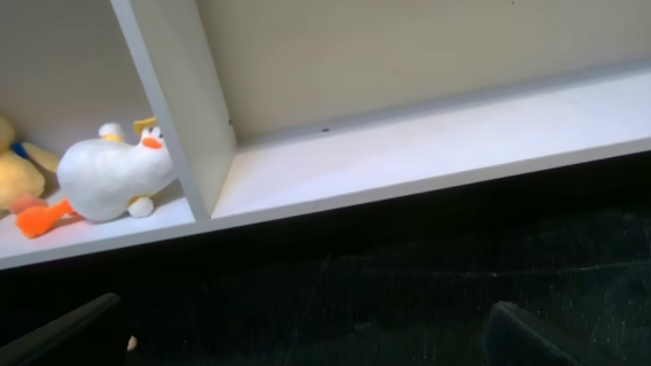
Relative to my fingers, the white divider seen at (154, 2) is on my left.
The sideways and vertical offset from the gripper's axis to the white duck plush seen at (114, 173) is 17.6 cm left and 7.3 cm down.
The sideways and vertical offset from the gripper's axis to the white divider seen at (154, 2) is 12.2 cm left and 6.3 cm up.
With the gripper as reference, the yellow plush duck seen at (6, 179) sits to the left.
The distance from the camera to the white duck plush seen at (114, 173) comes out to 33.3 cm.
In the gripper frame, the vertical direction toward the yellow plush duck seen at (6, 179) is down.
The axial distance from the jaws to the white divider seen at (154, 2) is 24.6 cm.
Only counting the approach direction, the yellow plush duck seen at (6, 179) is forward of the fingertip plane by 28.0 cm.
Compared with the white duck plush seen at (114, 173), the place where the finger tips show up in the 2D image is lower.
